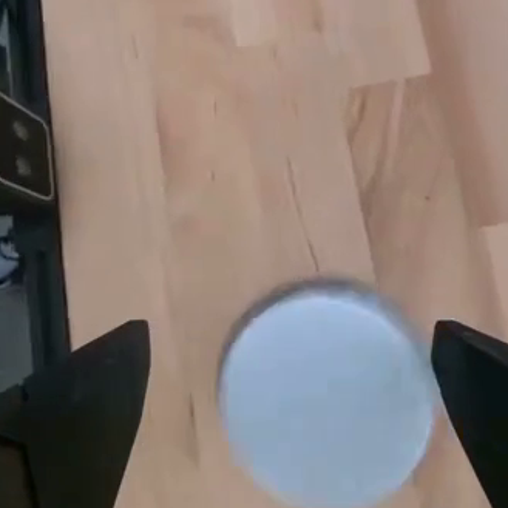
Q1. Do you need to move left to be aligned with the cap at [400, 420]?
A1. no

